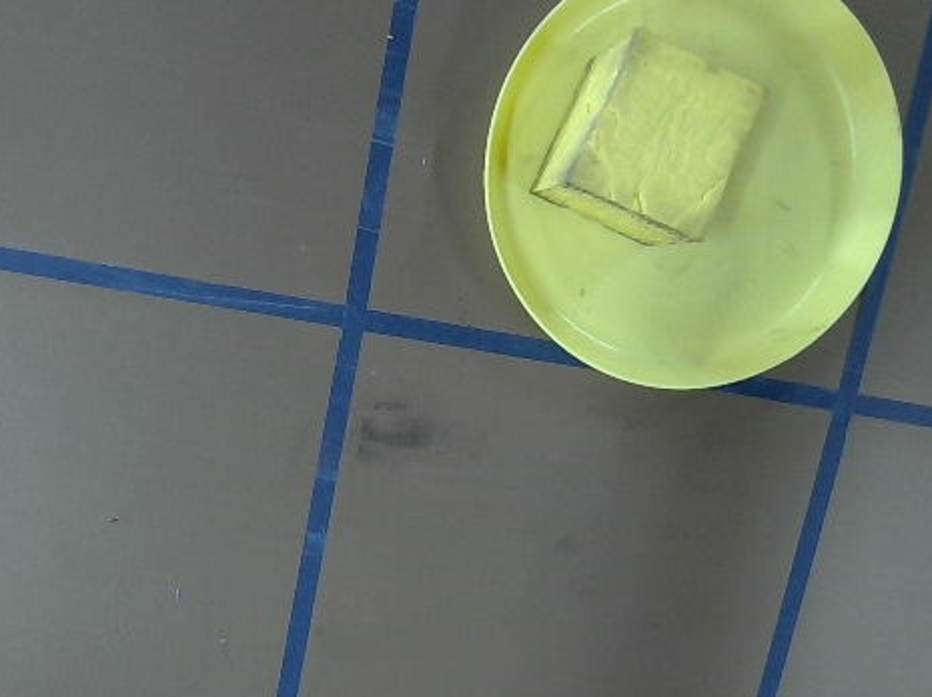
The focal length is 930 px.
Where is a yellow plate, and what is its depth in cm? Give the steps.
Location: (810, 269)
Edges: (484, 179), (900, 179)
Span in pixels = 900 - 484 = 416 px
Physical span: about 18.4 cm
Depth = focal length * physical span / span in pixels = 930 * 18.4 / 416 = 41.1 cm
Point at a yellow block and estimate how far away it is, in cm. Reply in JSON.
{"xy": [652, 133], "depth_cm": 34.9}
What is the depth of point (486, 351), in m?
0.423
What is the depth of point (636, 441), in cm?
43.6
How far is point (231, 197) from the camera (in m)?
0.402
